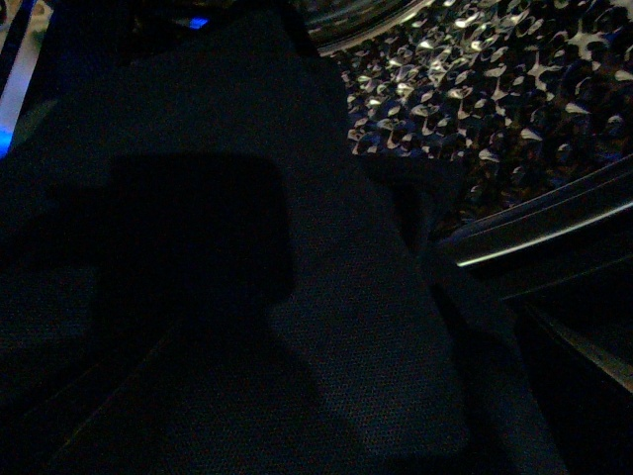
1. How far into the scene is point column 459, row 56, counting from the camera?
0.360m.
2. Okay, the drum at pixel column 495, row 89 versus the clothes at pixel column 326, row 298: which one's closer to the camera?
The clothes.
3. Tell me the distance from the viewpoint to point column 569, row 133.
0.275m.
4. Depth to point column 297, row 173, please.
0.116m.
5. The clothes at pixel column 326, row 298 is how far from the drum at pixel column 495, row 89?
0.301m.
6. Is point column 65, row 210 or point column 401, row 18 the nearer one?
Point column 65, row 210.
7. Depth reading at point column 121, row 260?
0.105m.
